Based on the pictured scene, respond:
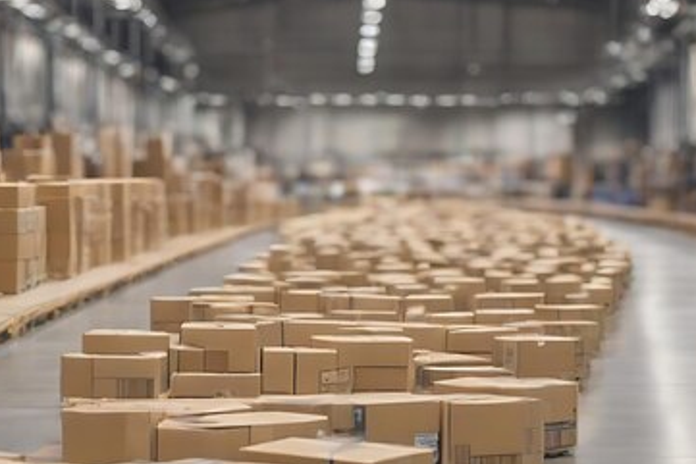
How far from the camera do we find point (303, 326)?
8057 millimetres

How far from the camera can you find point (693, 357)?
10489 millimetres

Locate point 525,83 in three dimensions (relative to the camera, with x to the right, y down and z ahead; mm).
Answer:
(4302, -3599, 42026)

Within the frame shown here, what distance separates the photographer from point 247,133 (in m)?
43.4

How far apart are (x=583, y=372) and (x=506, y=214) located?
16961mm

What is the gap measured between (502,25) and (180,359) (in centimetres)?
3476

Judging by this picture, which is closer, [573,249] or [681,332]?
[681,332]

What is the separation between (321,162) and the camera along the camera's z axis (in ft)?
136

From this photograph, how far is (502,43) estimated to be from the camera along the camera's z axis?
41897 millimetres

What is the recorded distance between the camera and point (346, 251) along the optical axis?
14.5 m

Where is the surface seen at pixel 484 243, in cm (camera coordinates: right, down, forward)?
(131, 11, 1651)

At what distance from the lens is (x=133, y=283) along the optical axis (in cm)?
1694

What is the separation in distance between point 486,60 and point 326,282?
31214 mm

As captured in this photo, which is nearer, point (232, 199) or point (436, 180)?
point (232, 199)

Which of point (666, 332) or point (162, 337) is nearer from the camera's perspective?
point (162, 337)

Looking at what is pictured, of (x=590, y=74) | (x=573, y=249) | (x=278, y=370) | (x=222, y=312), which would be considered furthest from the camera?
(x=590, y=74)

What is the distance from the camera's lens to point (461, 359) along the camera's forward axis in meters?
7.70

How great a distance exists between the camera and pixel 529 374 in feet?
26.2

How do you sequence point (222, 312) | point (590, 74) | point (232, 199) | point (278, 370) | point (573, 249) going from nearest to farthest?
point (278, 370) → point (222, 312) → point (573, 249) → point (232, 199) → point (590, 74)

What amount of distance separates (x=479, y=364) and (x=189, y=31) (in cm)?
3464

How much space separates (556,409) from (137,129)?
30516 millimetres

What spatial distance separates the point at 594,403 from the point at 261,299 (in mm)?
2473

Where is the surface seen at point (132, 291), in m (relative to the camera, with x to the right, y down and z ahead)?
(-1.98, 0.55, 15.91)
